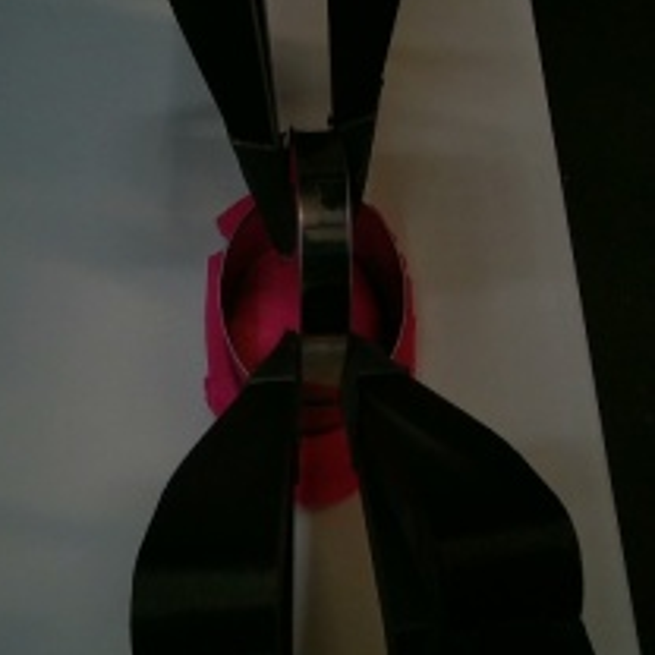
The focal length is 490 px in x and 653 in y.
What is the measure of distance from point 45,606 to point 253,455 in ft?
0.24

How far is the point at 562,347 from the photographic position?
5.80 inches

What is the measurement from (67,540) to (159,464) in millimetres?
27

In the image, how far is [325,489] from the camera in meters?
0.13

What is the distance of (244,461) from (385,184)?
0.274 ft

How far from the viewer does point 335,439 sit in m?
0.13

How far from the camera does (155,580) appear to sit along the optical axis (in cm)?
7.0

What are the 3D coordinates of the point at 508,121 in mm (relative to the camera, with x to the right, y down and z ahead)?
(57, -48, 156)

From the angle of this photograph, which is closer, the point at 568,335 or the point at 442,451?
the point at 442,451

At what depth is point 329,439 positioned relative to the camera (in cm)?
12.8

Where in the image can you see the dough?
[237,325]

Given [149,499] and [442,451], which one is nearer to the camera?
[442,451]

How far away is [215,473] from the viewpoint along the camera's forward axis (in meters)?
0.09

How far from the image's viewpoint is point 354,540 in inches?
5.29

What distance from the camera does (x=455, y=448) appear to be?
9.4cm

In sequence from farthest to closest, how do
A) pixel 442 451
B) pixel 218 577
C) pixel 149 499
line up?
pixel 149 499
pixel 442 451
pixel 218 577

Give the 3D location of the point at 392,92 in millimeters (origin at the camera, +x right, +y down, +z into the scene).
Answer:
(20, -55, 154)
